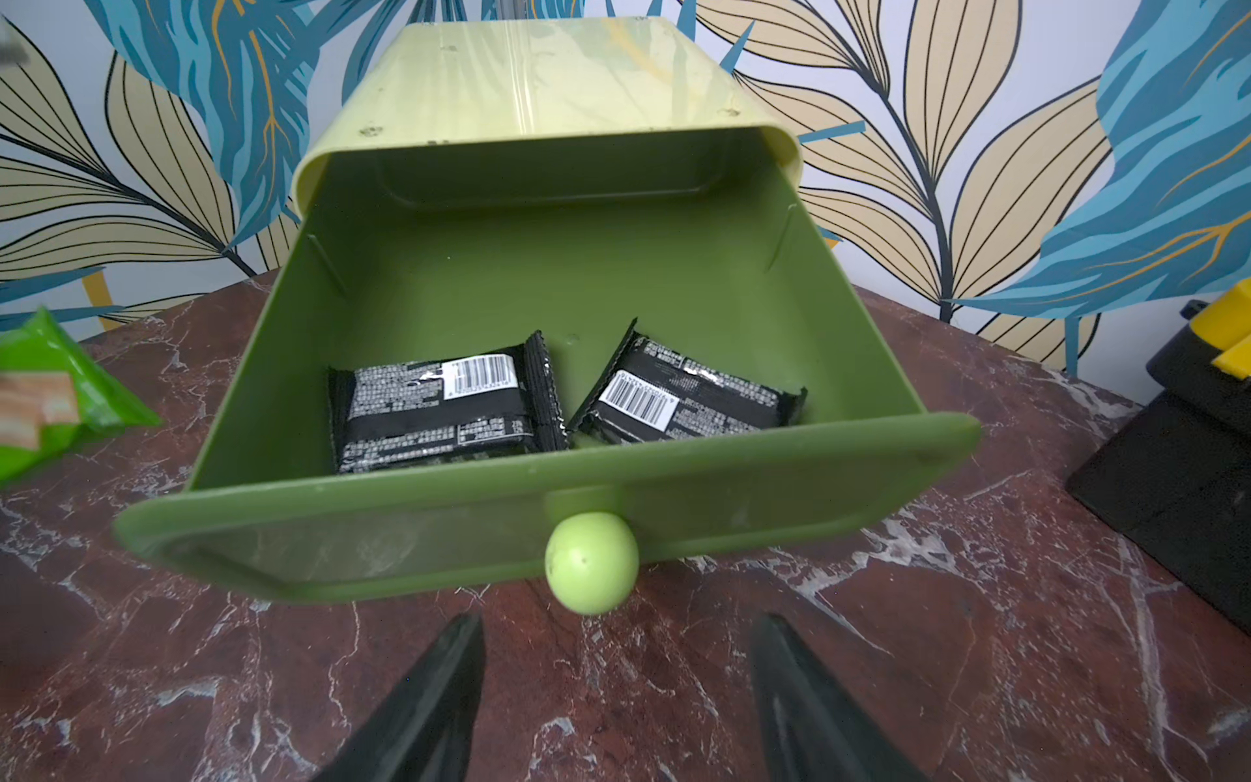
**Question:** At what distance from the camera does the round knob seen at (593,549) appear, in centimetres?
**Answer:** 10.2 cm.

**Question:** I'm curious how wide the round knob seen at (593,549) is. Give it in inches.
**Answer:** 0.9 in.

